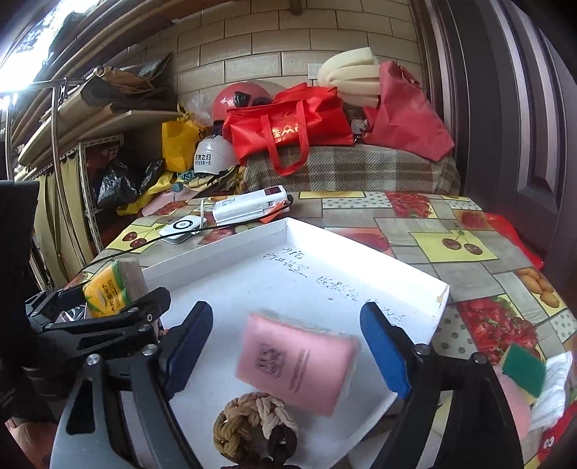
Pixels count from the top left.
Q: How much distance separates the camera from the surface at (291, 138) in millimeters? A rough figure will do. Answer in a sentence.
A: The surface at (291, 138) sits about 589 mm away.
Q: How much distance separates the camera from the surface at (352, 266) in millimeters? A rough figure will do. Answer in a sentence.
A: The surface at (352, 266) sits about 257 mm away.
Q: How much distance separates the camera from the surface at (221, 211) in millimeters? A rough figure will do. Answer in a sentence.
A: The surface at (221, 211) sits about 404 mm away.
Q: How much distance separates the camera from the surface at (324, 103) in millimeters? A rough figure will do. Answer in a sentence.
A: The surface at (324, 103) sits about 560 mm away.
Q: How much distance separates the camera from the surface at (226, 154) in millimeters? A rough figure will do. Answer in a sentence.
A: The surface at (226, 154) sits about 758 mm away.
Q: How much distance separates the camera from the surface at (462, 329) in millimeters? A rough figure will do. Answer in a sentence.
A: The surface at (462, 329) sits about 164 mm away.
